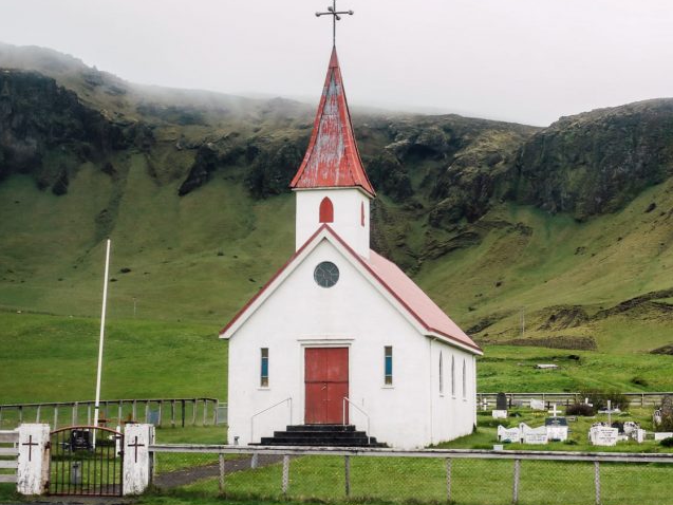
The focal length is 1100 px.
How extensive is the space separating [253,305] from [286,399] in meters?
3.23

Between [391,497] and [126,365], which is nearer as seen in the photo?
[391,497]

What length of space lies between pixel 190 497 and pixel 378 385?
44.5 feet

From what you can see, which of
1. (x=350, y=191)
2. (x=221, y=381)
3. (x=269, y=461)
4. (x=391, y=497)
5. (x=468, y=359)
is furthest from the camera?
(x=221, y=381)

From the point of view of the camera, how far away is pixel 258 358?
36.2m

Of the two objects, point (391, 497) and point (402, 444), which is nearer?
point (391, 497)

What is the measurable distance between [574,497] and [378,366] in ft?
45.0

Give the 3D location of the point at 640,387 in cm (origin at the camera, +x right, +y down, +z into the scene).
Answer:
(2080, 922, 7480)

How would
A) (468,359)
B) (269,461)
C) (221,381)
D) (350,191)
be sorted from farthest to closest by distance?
1. (221,381)
2. (468,359)
3. (350,191)
4. (269,461)

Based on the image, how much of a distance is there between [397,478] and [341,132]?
674 inches

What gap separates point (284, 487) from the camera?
2166 centimetres

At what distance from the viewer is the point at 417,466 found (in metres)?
28.5

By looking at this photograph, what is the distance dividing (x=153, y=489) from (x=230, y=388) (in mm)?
13693

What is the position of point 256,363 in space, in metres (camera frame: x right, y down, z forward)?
(-2.61, 3.63, 36.19)

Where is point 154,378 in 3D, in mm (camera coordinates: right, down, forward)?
(-10742, 7468, 66140)

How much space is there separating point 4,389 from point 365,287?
102ft

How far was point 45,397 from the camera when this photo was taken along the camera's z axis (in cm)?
5785

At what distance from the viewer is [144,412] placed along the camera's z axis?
5267 cm

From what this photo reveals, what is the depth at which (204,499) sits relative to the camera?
873 inches

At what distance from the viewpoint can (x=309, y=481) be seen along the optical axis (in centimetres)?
2511

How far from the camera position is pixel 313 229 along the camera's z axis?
39262 mm

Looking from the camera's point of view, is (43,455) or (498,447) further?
(498,447)

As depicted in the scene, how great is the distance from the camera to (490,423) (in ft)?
159
